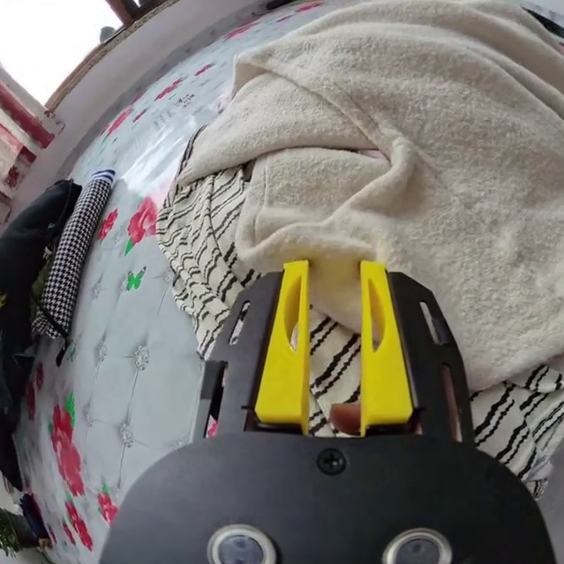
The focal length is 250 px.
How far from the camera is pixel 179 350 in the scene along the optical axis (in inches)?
14.81

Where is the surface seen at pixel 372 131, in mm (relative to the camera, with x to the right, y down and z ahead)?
(97, -172, 235)

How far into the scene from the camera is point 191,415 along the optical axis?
331 millimetres

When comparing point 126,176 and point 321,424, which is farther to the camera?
point 126,176

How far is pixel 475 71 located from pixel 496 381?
33.2 centimetres

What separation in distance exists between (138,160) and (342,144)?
0.818 meters

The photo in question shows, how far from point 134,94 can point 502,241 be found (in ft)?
7.550

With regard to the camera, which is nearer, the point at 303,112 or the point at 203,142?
the point at 303,112

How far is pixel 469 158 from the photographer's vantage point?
0.624ft

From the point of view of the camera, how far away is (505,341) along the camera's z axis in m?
0.162

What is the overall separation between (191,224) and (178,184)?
186 millimetres

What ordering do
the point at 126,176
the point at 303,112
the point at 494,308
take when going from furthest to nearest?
the point at 126,176, the point at 303,112, the point at 494,308

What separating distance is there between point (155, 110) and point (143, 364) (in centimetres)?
114.9

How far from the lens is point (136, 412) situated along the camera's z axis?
1.234 feet

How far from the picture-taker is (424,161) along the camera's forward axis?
0.712 feet

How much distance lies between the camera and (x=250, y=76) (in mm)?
371

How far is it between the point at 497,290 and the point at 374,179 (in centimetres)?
17.2

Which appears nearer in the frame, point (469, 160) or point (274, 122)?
point (469, 160)

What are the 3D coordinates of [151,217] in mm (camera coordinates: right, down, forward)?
(-321, -149, 552)

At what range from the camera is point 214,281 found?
326 millimetres

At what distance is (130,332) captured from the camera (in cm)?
44.5

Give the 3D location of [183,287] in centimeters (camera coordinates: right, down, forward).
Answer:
(-16.7, 1.0, 40.4)

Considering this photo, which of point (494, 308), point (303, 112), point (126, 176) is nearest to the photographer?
point (494, 308)
